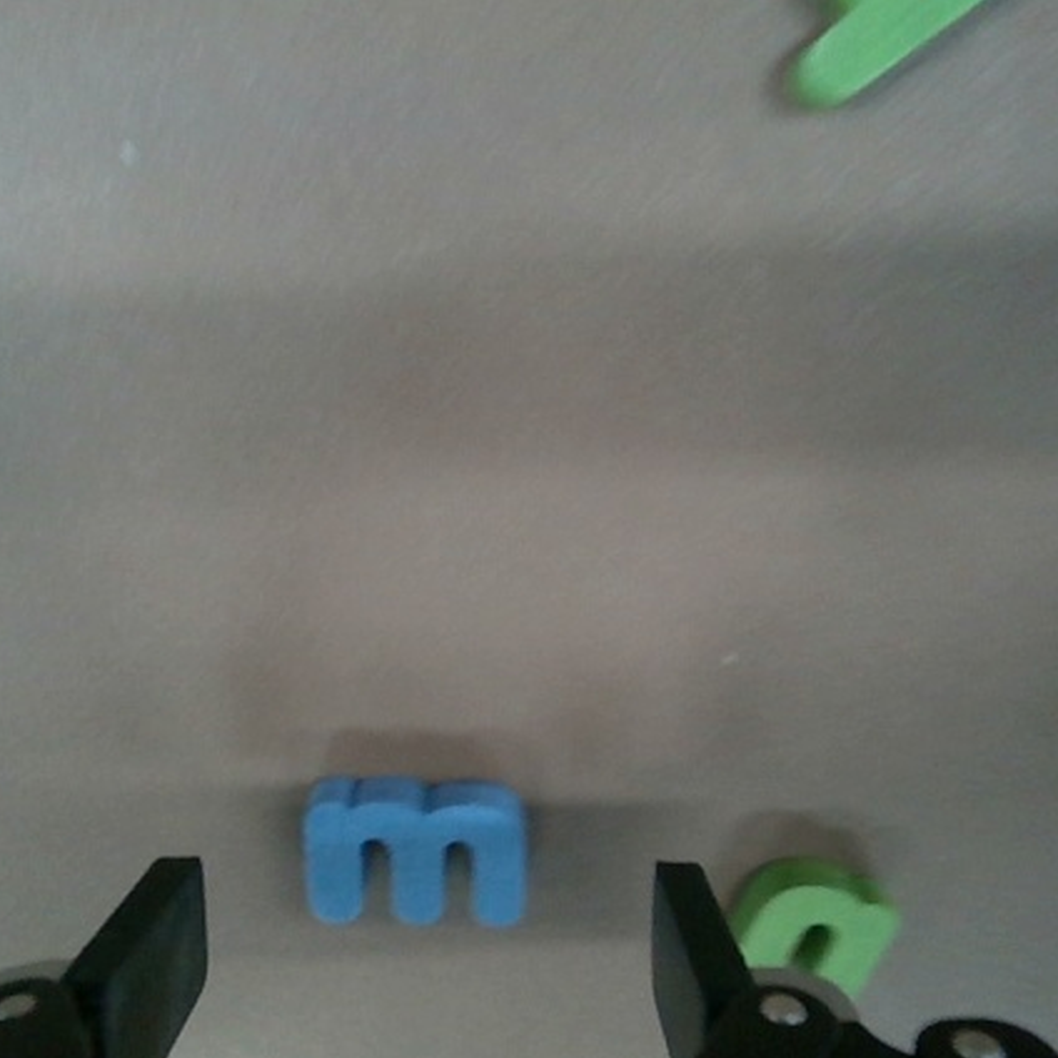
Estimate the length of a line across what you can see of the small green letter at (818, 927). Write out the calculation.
Actual size ≈ 2.5 cm
Edge pixels: (741, 891), (882, 957)
Size in the image = sqrt((882 - 741)^2 + (957 - 891)^2) = 156 px
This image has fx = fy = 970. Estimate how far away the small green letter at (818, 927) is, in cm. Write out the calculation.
Distance = focal length * actual size / size in the image = 970 * 2.5 / 156 = 15.5 cm
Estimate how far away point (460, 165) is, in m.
0.132
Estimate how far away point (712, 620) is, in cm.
15.3
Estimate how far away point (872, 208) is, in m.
0.133
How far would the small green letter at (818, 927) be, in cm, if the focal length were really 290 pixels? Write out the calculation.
Distance = focal length * actual size / size in the image = 290 * 2.5 / 156 = 4.6 cm
